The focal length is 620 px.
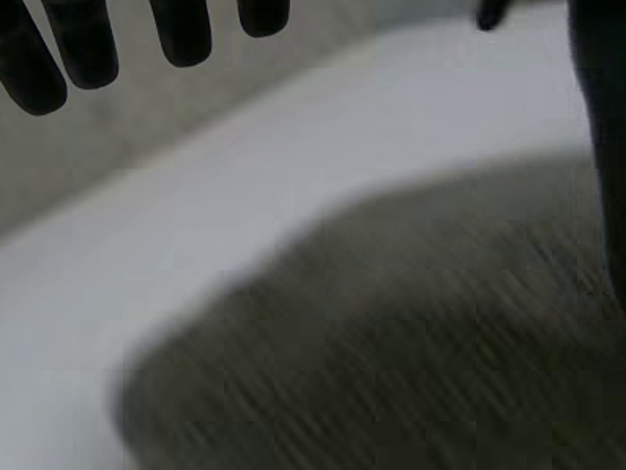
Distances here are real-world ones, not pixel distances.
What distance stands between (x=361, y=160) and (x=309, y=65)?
14.43 inches

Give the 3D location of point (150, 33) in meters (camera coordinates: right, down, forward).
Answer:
(-0.186, -0.229, 0.700)

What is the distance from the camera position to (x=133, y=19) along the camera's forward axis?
2.245 ft

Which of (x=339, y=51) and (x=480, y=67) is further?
(x=339, y=51)

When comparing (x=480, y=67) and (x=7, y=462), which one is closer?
(x=7, y=462)

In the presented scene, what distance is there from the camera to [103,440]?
12.27 inches

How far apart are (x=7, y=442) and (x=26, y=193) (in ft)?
1.182

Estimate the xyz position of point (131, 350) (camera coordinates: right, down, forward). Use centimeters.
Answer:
(-11.2, 7.2, 37.5)

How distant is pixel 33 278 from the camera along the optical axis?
51.2 centimetres

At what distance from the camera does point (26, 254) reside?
0.564 metres

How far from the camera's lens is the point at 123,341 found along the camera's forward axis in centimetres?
38.7

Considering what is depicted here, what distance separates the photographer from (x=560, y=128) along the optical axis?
0.488 m

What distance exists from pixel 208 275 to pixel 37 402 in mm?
138

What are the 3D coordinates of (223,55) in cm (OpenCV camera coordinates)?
(-11.2, -22.1, 76.5)

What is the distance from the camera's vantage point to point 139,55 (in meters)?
0.693

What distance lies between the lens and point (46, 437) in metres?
0.325

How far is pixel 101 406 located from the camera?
0.336 metres

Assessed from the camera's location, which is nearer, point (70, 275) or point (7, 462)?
point (7, 462)

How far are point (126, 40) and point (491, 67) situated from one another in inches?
15.47

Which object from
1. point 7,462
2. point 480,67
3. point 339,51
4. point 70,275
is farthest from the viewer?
point 339,51

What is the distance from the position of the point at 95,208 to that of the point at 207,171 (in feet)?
0.397

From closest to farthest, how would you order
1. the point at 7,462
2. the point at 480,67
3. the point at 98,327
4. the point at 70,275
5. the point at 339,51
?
the point at 7,462, the point at 98,327, the point at 70,275, the point at 480,67, the point at 339,51

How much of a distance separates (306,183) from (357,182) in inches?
1.86
